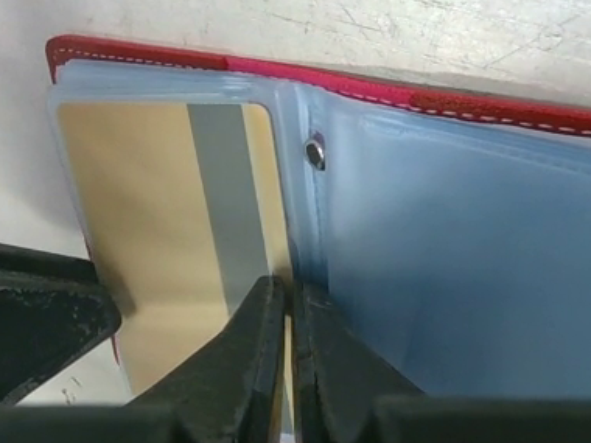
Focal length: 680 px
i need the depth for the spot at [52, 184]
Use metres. ~0.201 metres
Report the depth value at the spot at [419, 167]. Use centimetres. ~11.6 centimetres
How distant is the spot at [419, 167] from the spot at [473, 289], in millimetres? ~24 millimetres
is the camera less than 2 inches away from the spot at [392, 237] No
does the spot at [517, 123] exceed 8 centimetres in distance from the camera Yes
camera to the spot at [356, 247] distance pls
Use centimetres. ~13.1 centimetres
